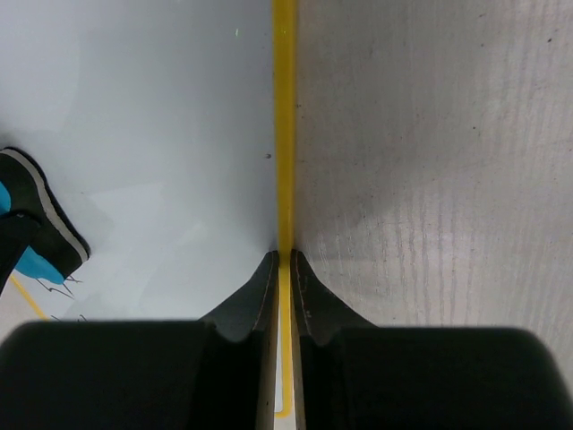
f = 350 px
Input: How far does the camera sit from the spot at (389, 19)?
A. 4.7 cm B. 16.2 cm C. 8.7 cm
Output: C
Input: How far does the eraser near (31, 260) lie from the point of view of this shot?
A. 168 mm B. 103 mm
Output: A
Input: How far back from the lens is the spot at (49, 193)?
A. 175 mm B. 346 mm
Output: A
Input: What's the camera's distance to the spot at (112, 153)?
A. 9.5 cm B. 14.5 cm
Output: B
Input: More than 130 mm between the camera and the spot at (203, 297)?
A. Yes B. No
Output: A
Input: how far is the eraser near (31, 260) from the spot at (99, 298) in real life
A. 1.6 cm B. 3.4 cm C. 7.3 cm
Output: C
